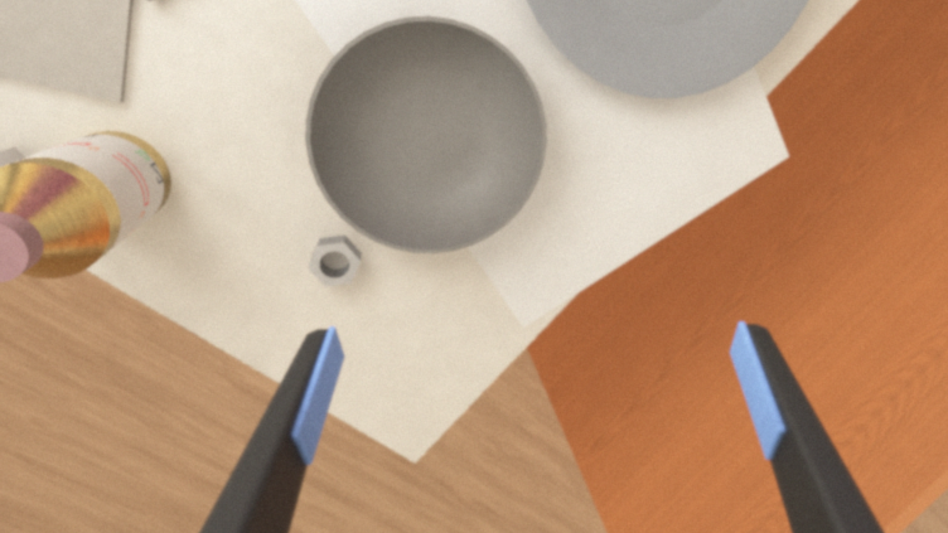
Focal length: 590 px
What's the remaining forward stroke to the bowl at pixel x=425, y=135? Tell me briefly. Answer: Around 0.297 m forward.
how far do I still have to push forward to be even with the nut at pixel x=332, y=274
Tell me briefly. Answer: The nut at pixel x=332, y=274: 0.244 m.
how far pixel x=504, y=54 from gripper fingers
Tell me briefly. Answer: Estimated at 0.301 m.
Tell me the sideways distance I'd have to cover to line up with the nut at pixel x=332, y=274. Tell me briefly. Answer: Something like 0.149 m left.
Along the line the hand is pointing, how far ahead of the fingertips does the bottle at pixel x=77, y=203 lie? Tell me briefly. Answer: About 0.163 m, forward only.
